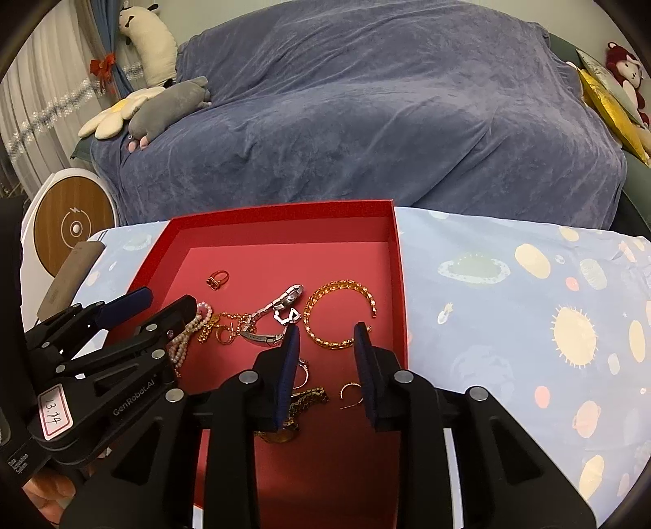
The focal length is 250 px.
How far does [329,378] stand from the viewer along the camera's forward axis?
6.50 inches

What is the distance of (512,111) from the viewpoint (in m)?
0.49

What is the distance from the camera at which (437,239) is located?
8.95 inches

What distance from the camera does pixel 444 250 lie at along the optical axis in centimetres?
21.9

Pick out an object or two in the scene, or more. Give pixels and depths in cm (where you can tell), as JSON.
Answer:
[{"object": "silver watch", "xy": [281, 309], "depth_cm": 19.3}, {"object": "clover ring", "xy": [218, 280]}, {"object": "light blue planet-print cloth", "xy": [529, 309], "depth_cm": 16.4}, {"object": "gold cuff bangle", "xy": [340, 311]}, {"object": "red box", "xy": [281, 214], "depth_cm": 22.8}]

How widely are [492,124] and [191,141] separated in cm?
91.9

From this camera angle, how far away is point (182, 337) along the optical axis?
0.19m

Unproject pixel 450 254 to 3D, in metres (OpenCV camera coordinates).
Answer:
(0.117, -0.009, 0.214)

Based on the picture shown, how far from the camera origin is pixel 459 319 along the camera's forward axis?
174 millimetres

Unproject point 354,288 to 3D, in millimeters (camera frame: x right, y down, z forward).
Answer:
(24, 20, 209)

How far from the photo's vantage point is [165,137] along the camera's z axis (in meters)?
0.74

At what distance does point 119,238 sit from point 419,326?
492mm

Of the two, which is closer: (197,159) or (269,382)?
(269,382)

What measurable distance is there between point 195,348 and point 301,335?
98mm

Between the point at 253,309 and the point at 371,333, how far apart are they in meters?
0.10

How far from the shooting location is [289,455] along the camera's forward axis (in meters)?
0.13

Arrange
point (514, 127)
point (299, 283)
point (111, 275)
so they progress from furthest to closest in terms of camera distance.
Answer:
1. point (514, 127)
2. point (111, 275)
3. point (299, 283)

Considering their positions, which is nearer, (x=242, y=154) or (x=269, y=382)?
(x=269, y=382)
